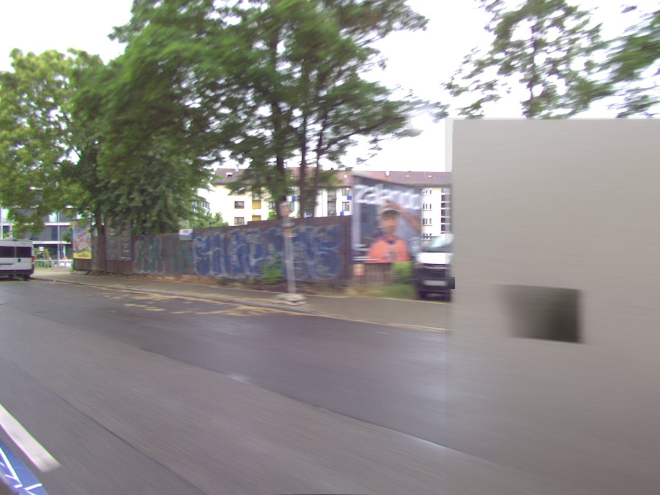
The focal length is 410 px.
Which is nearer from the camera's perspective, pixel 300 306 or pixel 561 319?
pixel 561 319

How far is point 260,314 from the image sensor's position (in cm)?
1066

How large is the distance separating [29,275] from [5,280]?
3.98 ft

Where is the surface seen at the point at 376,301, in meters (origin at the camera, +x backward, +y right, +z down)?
(-11.45, 1.28, 1.45)

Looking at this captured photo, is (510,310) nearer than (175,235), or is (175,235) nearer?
(510,310)

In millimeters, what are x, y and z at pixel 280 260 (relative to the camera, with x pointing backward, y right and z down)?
(-14303, -1730, 450)

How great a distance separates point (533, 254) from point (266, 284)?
9.67 meters

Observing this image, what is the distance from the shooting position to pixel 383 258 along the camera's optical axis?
1324cm

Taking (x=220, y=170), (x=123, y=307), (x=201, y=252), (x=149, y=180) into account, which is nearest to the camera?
(x=123, y=307)

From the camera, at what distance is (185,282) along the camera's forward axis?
1889cm

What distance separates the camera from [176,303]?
13579mm

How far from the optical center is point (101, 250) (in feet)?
81.4

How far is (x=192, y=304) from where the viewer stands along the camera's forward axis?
1312 cm

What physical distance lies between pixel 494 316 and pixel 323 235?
19.4ft

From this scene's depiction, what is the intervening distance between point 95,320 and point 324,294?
6229mm

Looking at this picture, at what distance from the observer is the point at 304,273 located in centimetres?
1353

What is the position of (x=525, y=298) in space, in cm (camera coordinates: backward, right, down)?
(-1380, 653, 164)

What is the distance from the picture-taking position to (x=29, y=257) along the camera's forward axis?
25283mm

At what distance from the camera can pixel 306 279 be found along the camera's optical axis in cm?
1347

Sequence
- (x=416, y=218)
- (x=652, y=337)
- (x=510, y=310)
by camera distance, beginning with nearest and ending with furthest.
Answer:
(x=652, y=337)
(x=510, y=310)
(x=416, y=218)

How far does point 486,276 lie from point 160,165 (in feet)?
54.4

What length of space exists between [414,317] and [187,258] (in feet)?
41.1

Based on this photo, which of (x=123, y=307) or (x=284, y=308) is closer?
(x=284, y=308)
